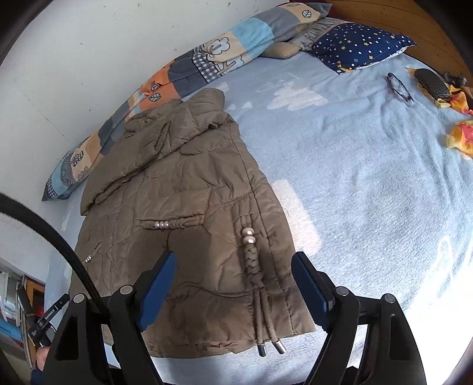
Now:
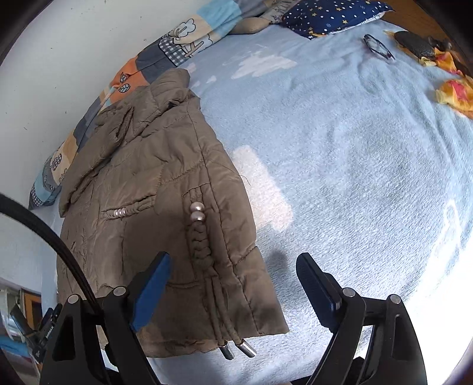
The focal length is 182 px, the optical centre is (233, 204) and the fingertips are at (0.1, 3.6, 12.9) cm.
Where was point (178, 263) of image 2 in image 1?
[228, 276]
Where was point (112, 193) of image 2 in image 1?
[152, 205]
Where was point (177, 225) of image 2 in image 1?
[228, 244]
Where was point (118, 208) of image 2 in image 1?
[161, 221]
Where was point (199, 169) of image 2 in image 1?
[249, 199]
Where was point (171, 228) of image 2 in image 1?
[221, 246]
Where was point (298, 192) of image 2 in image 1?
[326, 225]
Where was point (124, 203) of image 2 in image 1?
[168, 216]
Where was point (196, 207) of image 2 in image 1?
[247, 232]
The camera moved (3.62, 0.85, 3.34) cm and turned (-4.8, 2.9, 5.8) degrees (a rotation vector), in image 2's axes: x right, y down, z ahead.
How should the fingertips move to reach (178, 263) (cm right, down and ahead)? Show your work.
Same point in image 1: (228, 276)
Lens distortion: too large to triangulate
Depth ≈ 13.0 cm
Right of the camera ≈ -4.2 cm
Down from the camera ≈ 4.5 cm
From the fingertips = (right, down, depth) − fingertips = (-4.2, 4.5, 13.0) − (0.1, 3.6, 12.9) = (-4.3, 0.9, 0.1) cm
Between the fingers? maybe
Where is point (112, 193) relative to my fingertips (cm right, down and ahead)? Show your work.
Same point in image 1: (152, 205)
Lens distortion: too large to triangulate
Depth ≈ 22.7 cm
Right of the camera ≈ -18.0 cm
Down from the camera ≈ -1.5 cm
From the fingertips = (right, down, depth) − fingertips = (-18.0, -1.5, 22.7) − (0.1, 3.6, 12.9) = (-18.1, -5.1, 9.8) cm
Between the fingers? no
